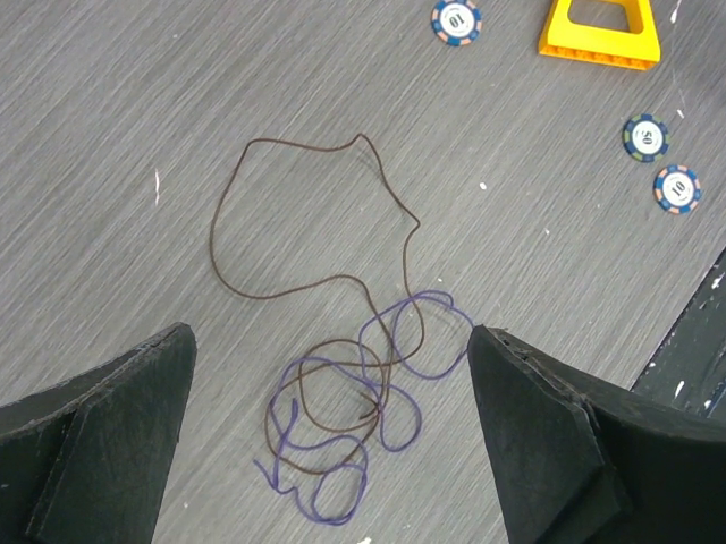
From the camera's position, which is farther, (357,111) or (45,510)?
(357,111)

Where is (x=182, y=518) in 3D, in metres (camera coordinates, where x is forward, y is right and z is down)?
(0.328, -0.123, 0.168)

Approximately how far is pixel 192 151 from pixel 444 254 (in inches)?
7.84

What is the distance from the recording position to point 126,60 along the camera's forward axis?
1.134 feet

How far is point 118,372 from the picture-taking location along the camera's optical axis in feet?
0.328

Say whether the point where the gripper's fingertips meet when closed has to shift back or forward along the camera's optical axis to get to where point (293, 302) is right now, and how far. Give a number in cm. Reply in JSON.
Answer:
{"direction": "forward", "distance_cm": 20.2}

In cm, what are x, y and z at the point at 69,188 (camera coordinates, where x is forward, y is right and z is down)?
(33.3, -20.4, -5.8)

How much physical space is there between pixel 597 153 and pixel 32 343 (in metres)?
0.443

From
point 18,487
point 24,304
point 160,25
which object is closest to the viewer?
point 18,487

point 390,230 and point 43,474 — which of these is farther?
point 390,230

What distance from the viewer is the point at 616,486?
2.89 inches

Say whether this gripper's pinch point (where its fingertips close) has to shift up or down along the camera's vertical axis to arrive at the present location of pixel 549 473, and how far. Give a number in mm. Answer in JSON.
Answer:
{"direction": "down", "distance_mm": 20}

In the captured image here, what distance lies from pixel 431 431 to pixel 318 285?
0.136 meters

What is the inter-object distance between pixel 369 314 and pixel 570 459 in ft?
0.898

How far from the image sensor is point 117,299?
0.332m

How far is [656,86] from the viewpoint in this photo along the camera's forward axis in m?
0.412

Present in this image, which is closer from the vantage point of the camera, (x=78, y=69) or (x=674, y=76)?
(x=78, y=69)

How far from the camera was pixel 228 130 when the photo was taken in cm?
35.3

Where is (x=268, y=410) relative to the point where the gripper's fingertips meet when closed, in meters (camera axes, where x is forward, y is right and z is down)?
(0.193, -0.059, 0.079)

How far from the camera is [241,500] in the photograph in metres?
0.335

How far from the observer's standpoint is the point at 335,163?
0.364 metres

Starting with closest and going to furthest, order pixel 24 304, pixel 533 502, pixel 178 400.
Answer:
pixel 533 502 < pixel 178 400 < pixel 24 304

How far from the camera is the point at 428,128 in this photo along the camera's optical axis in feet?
1.239

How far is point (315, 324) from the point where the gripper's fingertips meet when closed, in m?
0.206

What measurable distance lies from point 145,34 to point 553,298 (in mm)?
362

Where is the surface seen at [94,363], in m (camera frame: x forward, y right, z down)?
(0.327, -0.183, 0.062)
